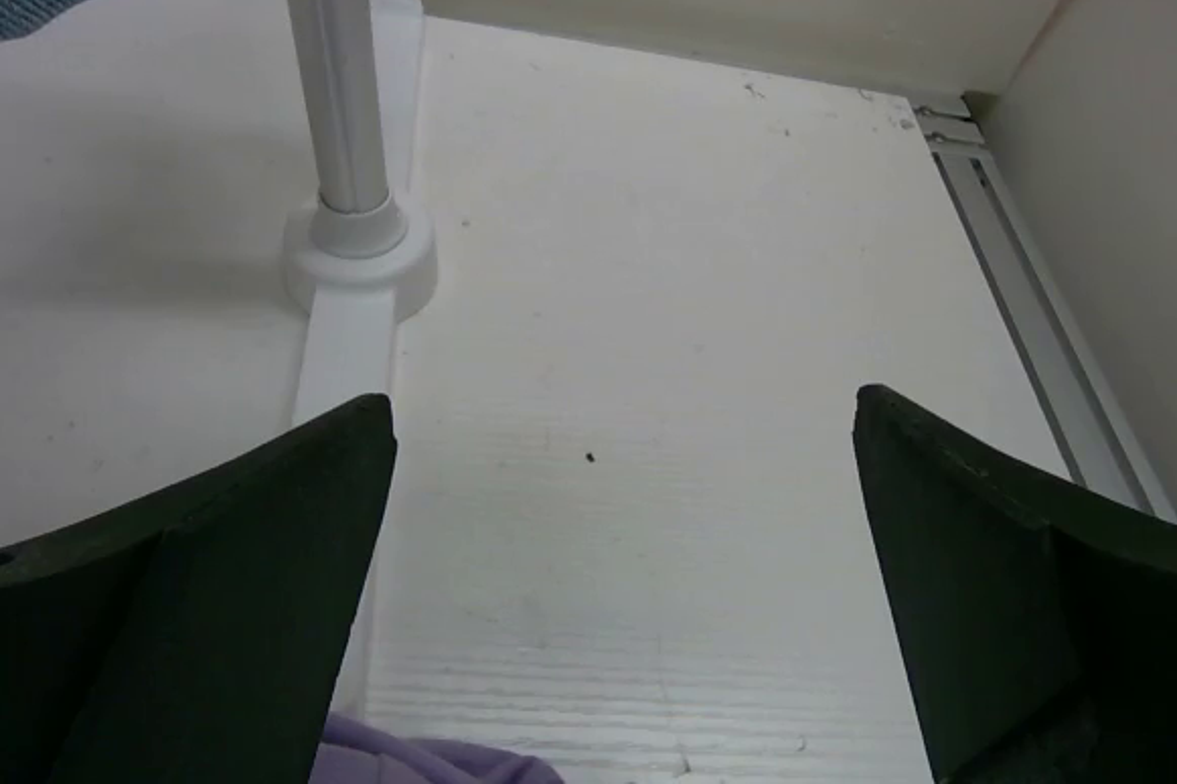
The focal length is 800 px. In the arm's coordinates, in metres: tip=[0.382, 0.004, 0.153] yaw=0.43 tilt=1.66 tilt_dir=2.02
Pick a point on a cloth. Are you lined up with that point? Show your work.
Cloth: at (357, 754)
Going straight down, the gripper lands at: (548, 677)
Gap right in the picture ≈ -0.047 m
Gap up in the picture ≈ -0.035 m
Picture right, in the arm's axes = (cos(yaw), sin(yaw)) = (cos(0.43), sin(0.43)) = (0.909, 0.417)
Picture up, in the arm's axes = (-sin(yaw), cos(yaw)) = (-0.417, 0.909)
Move = gap right × picture right + gap up × picture up = -0.047 × (0.909, 0.417) + (-0.035) × (-0.417, 0.909) = (-0.028, -0.051) m
Target = tip + move = (0.382, 0.004) + (-0.028, -0.051) = (0.354, -0.047) m
Length of the move = √((-0.028)² + (-0.051)²) = 0.058 m
Lined up (within 0.02 m)? 0.058 ≥ 0.02, so no
